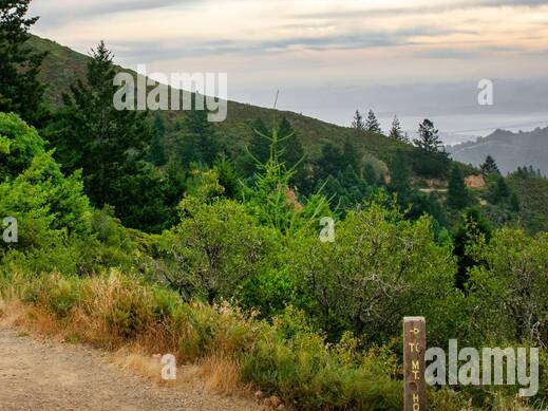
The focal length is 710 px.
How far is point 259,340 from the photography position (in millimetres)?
9844

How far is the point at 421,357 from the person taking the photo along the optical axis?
6152mm

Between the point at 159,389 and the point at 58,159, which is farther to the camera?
the point at 58,159

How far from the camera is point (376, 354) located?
38.0 feet

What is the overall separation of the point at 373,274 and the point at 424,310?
200 cm

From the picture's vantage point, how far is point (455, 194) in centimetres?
8181

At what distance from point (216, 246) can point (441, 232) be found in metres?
13.4

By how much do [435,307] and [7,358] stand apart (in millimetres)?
9726

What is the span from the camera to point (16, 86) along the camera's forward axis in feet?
125

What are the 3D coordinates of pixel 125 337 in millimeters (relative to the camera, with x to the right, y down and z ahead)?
(-2249, 1971, 10580)

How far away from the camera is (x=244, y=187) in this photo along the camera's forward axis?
107 ft

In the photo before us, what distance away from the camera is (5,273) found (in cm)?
1477

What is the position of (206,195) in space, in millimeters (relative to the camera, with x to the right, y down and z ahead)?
(-1714, -248, 17582)

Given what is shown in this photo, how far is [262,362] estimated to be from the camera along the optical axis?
30.6 feet

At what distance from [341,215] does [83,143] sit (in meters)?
24.9

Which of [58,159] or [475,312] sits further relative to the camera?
[58,159]

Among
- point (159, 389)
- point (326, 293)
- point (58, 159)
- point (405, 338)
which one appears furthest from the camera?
point (58, 159)

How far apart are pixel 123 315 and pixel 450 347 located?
23.2 feet

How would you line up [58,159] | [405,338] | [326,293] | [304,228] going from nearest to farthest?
[405,338] < [326,293] < [304,228] < [58,159]

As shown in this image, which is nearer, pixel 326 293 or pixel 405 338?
pixel 405 338

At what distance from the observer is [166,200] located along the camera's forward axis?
43.6 m

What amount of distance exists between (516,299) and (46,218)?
14.0 metres

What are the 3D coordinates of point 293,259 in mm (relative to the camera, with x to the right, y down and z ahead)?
(350, 1118, 15390)
